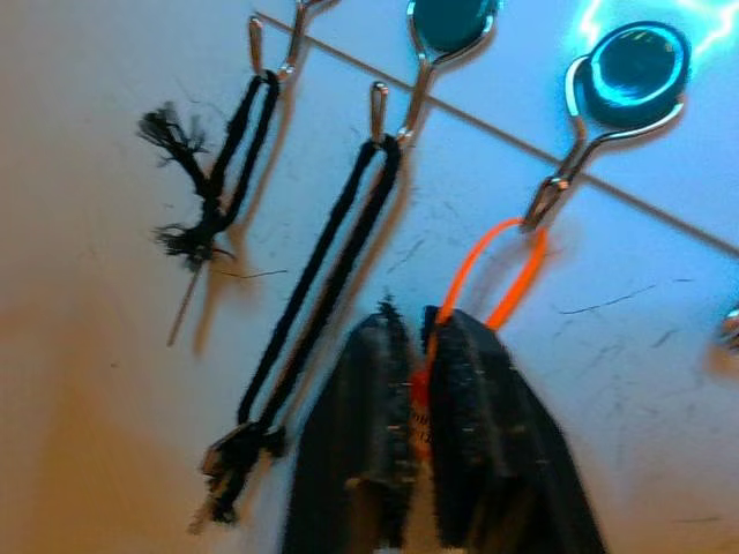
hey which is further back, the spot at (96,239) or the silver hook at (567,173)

the spot at (96,239)

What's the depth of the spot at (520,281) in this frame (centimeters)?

10.4 cm

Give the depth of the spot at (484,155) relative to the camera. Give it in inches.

4.2 in

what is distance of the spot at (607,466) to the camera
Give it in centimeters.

9.5 cm

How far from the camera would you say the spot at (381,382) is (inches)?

3.1 in

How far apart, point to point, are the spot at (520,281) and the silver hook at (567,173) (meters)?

0.025 m

